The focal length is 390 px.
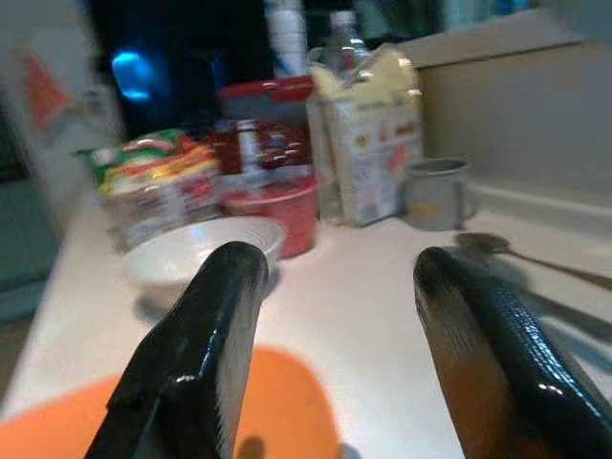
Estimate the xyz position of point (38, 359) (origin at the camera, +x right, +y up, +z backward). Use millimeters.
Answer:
(-238, -113, -347)

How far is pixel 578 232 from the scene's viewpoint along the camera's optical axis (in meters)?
0.418

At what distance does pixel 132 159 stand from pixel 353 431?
1.480 feet

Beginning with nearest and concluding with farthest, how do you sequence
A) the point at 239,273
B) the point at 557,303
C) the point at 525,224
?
1. the point at 239,273
2. the point at 557,303
3. the point at 525,224

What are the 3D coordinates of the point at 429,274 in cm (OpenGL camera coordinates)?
(2.9, -1.1, -9.4)

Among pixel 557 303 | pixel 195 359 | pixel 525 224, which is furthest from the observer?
pixel 525 224

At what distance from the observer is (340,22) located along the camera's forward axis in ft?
1.835

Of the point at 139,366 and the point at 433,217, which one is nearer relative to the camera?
the point at 139,366

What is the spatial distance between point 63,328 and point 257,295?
1.259 feet

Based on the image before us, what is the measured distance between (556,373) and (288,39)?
70.7 centimetres

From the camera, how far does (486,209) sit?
517 mm

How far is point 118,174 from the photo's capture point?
1.584 feet

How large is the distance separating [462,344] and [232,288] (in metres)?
0.045

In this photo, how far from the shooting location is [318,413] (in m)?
0.232

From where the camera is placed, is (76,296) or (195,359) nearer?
(195,359)

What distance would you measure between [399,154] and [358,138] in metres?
0.074

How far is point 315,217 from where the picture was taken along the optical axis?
493mm

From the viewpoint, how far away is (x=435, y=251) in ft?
0.312

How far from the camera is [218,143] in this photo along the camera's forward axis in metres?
0.540

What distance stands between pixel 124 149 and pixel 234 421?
54.7 centimetres

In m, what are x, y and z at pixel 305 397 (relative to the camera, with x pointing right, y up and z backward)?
(-0.001, -0.103, -0.243)

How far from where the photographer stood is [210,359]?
2.40 inches
